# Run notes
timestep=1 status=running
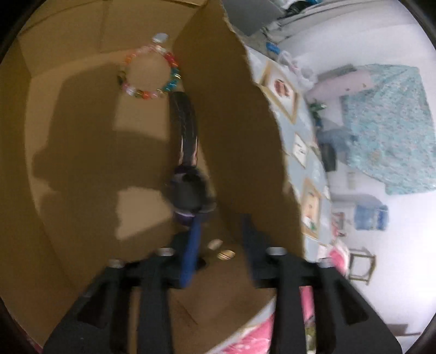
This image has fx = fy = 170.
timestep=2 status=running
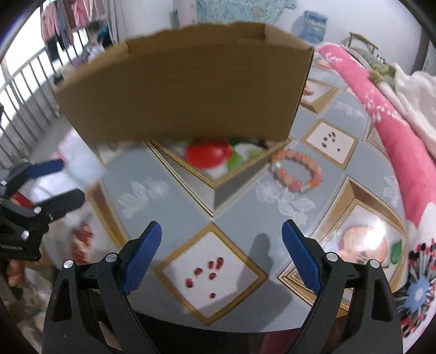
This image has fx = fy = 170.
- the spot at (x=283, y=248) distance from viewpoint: 12 cm.
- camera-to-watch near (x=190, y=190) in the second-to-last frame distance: 18 cm.
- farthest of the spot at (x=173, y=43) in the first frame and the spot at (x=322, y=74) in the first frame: The spot at (x=322, y=74) in the first frame.
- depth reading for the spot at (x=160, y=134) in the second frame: 18 cm.
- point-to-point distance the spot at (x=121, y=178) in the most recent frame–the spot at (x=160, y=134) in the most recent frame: 7 cm.
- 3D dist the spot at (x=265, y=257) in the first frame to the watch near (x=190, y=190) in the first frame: 12 cm.
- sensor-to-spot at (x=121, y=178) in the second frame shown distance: 16 cm.
